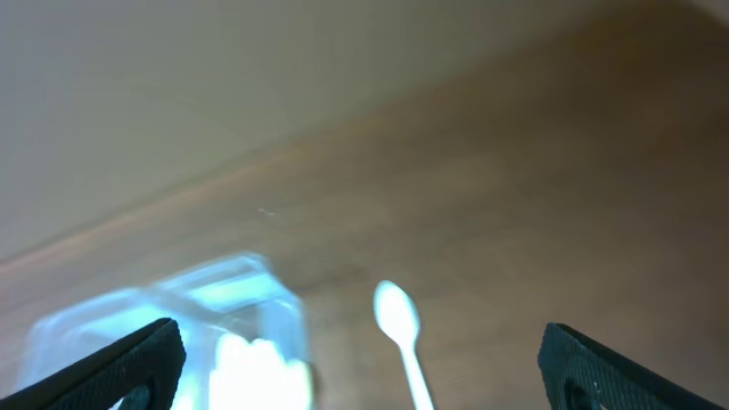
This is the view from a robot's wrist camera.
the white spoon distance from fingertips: 30.1 cm
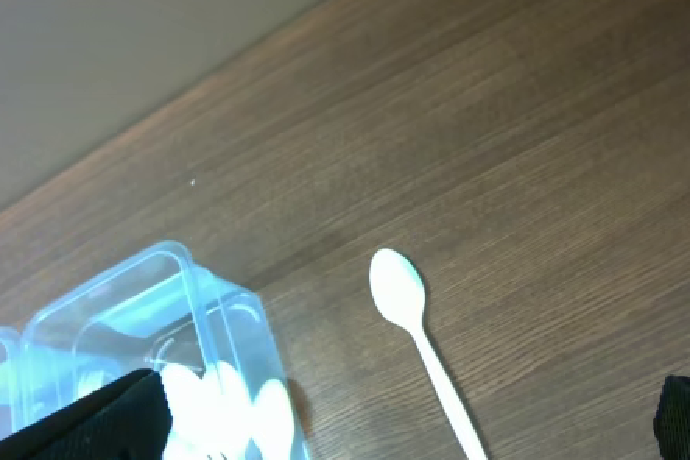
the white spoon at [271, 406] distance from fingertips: 29.9 cm
